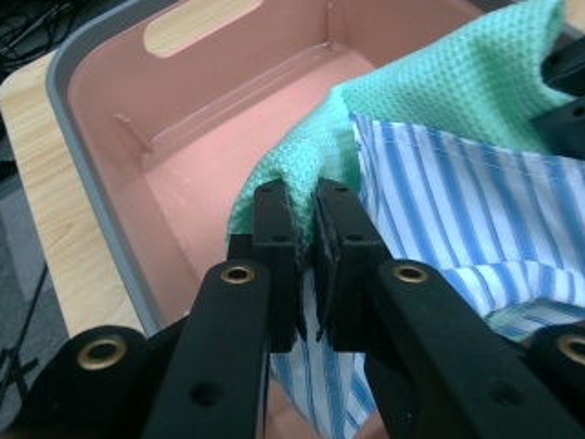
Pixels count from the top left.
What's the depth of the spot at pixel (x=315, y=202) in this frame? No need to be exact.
11 cm.
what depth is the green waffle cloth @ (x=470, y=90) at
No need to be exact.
12 cm.
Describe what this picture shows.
A black gripper is holding fabric, with green waffle-textured and blue-and-white striped parts, over a pink tray on a wooden surface.
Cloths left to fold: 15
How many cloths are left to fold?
15 cloths
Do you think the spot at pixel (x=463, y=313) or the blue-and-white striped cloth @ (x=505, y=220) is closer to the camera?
The spot at pixel (x=463, y=313).
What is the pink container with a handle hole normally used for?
Holding or carrying things
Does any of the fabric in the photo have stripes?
Yes, it does
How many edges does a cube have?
12 edges
